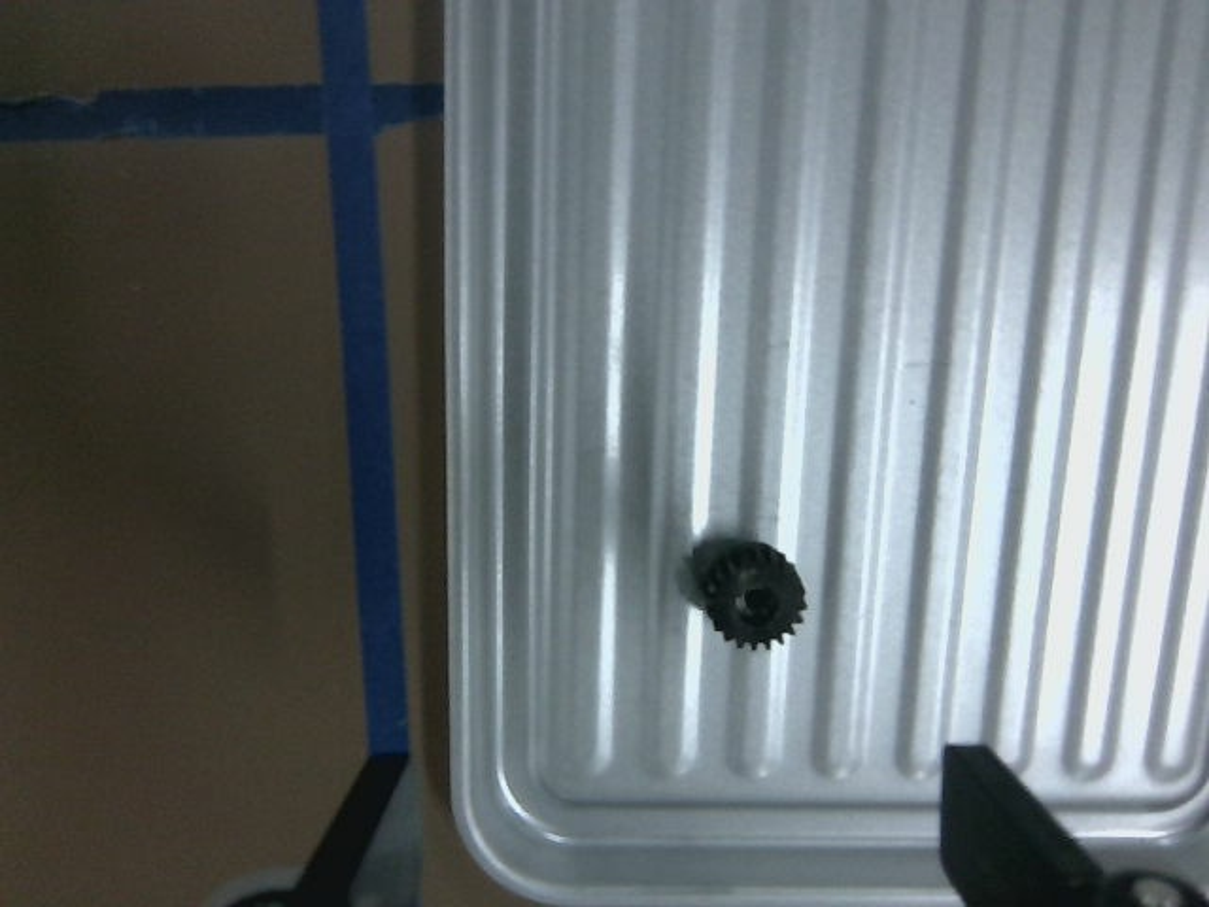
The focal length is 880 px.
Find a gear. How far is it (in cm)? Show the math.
Location: (752, 590)
Opposite edges: (740, 542), (766, 647)
Apparent size = sqrt((766 - 740)^2 + (647 - 542)^2) = 108 px
Physical size ≈ 2.3 cm
Distance = focal length * physical size / apparent size = 880 * 2.3 / 108 = 18.7 cm
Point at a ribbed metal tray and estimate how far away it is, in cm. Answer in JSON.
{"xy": [828, 282], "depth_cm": 18.9}
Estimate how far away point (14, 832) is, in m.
0.21
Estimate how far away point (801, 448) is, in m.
0.20
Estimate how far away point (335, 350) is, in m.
0.19
